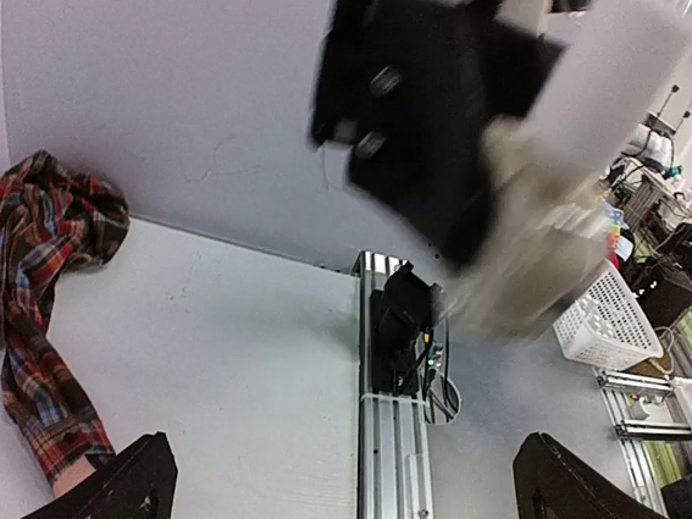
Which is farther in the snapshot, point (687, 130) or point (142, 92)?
point (687, 130)

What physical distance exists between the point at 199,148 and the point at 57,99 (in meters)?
0.290

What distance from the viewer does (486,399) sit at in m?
0.617

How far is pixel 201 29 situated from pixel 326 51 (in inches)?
20.20

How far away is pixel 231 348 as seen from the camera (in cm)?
56.3

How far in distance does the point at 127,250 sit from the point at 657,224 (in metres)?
3.785

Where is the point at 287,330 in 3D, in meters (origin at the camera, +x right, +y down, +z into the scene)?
(-0.089, 0.107, 0.621)

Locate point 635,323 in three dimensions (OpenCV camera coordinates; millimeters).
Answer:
(657, 148, 782)

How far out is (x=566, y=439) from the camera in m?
0.594

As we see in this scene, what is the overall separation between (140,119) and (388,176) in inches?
25.09

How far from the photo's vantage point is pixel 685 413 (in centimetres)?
67.1

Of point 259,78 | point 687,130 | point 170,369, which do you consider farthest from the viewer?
point 687,130

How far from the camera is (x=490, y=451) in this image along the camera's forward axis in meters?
0.544

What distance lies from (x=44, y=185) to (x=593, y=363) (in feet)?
3.628

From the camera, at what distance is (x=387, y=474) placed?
475mm

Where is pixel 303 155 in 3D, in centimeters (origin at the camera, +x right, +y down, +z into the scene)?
(-6.9, -16.6, 65.1)

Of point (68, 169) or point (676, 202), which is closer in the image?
point (68, 169)

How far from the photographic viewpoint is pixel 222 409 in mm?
489

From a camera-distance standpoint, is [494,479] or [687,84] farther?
[687,84]

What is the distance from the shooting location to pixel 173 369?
0.507 metres

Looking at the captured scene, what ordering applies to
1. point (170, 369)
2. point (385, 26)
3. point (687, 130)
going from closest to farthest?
point (385, 26) < point (170, 369) < point (687, 130)

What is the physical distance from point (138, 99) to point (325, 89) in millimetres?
591

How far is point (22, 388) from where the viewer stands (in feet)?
1.215
